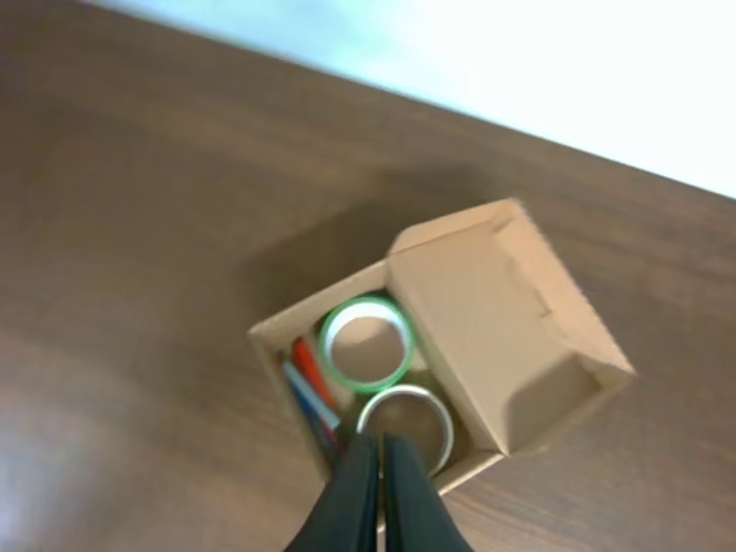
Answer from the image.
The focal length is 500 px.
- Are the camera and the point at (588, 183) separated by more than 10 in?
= Yes
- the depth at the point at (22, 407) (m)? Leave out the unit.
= 0.508
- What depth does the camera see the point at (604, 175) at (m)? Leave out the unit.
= 0.574
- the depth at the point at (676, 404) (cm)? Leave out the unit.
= 49.4
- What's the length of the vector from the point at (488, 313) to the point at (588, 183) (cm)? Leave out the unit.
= 24.7
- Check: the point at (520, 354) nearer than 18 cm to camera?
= No
